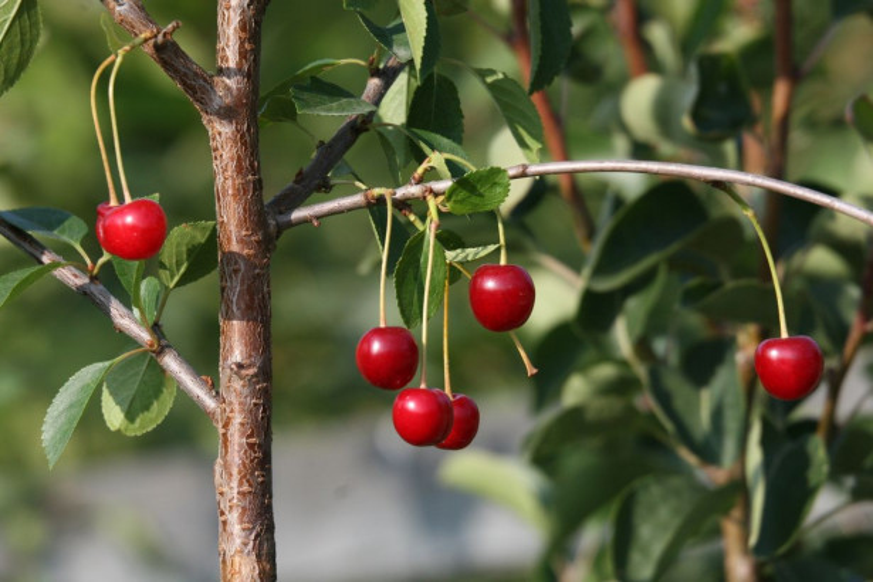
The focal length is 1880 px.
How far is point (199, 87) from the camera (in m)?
0.474
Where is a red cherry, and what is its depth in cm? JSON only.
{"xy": [789, 366], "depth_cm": 50.5}
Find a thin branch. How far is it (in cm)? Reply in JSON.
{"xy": [335, 144], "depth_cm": 51.6}
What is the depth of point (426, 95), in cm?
55.2
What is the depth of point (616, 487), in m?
0.720
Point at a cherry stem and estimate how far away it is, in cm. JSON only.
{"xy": [427, 277], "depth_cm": 47.6}
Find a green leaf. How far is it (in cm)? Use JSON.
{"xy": [781, 484], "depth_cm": 67.7}
